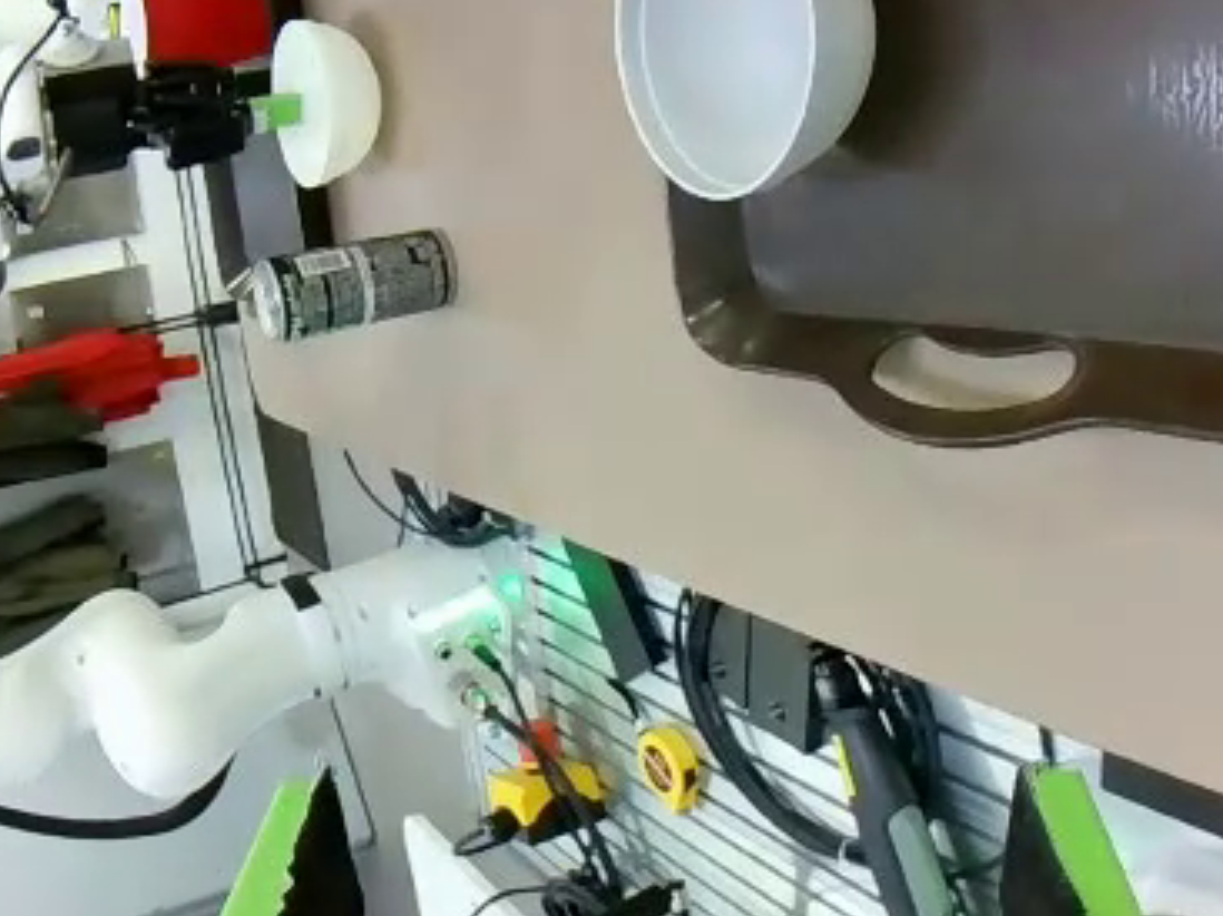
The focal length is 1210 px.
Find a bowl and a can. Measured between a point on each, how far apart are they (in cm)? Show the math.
Bowl: at (746, 5), depth ≈ 42.5 cm
Can: at (395, 275), depth ≈ 70.5 cm
Gap across the image ≈ 19.8 cm
Depth gap = 70.5 - 42.5 = 28.0 cm
Total distance = sqrt(gap across the image^2 + depth gap^2) = sqrt(19.8^2 + 28.0^2) = 34.3 cm
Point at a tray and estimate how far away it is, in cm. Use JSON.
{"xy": [1094, 165], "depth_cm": 34.0}
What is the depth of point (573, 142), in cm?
58.1
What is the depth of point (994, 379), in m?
0.385
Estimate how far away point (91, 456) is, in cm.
383.7
